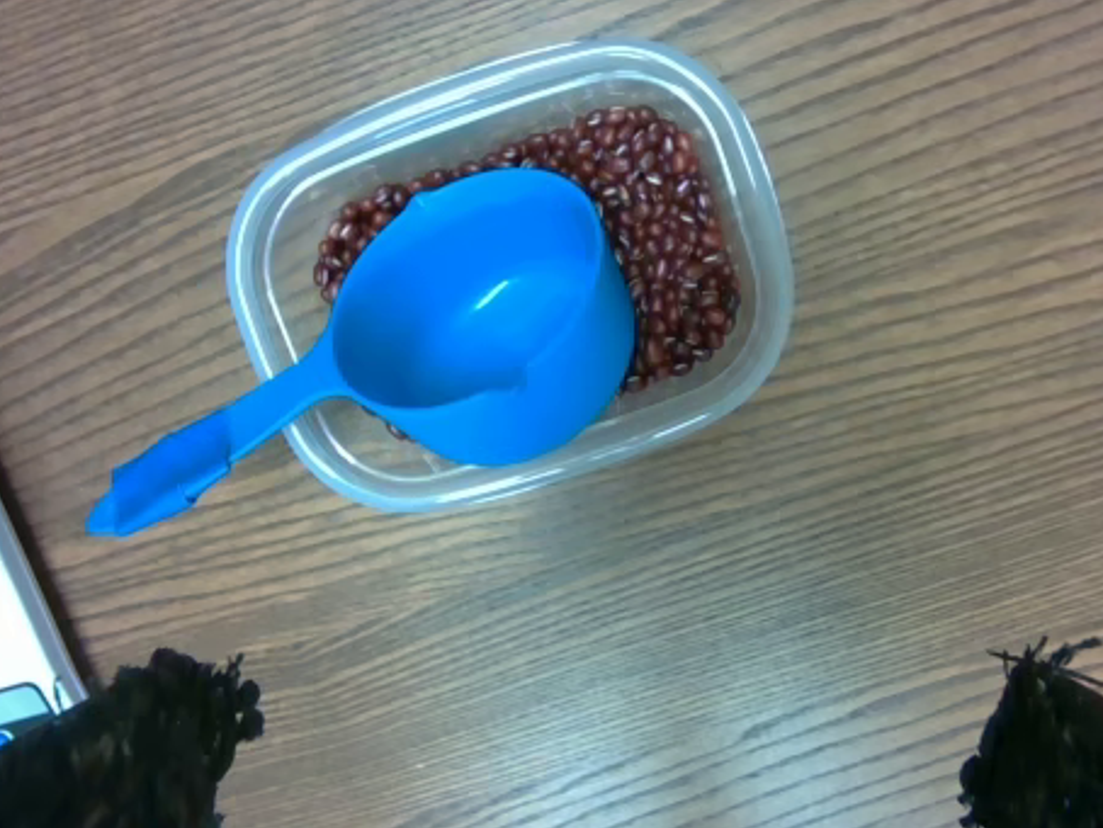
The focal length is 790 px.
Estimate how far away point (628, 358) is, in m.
0.24
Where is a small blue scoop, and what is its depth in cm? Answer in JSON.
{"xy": [474, 343], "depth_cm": 26.7}
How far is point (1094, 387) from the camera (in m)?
0.30
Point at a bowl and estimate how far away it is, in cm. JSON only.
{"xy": [433, 127], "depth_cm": 22.9}
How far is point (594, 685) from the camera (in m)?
0.33
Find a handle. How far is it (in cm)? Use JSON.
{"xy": [163, 479], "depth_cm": 22.4}
